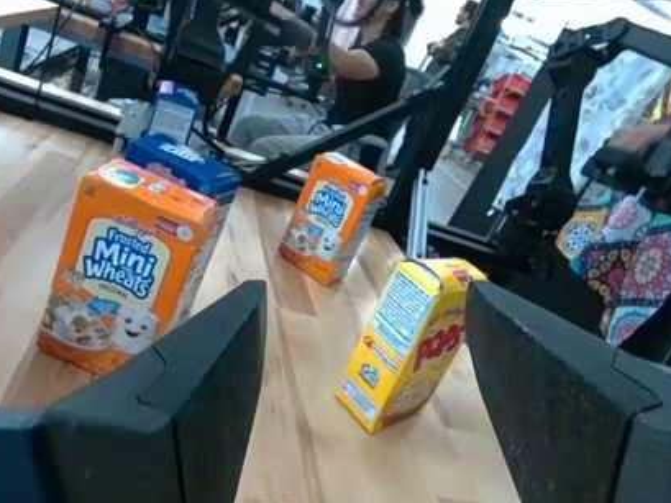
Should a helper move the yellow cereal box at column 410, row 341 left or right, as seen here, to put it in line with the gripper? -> left
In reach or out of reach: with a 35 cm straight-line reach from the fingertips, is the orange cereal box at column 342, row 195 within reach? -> no
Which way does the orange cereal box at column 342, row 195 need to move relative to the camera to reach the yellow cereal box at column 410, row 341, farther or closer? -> closer
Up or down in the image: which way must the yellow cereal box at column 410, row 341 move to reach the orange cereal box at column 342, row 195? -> up
